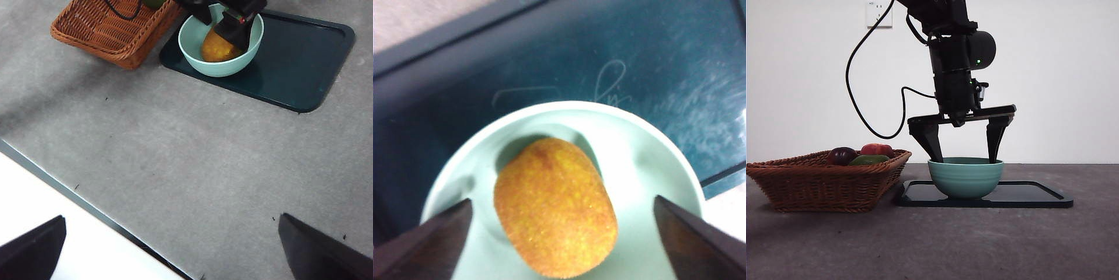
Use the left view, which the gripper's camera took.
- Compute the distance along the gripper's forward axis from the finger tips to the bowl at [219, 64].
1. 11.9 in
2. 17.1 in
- 1.
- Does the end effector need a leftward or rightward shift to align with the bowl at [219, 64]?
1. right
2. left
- 1.
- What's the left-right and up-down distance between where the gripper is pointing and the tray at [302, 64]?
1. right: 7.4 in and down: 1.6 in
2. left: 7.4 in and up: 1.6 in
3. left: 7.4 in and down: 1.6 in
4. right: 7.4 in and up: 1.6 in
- 4.
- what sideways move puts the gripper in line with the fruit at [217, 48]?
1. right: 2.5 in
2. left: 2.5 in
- 1.
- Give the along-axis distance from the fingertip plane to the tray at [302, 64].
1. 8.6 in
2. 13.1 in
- 2.
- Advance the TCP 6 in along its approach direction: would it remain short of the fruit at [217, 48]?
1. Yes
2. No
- 1.
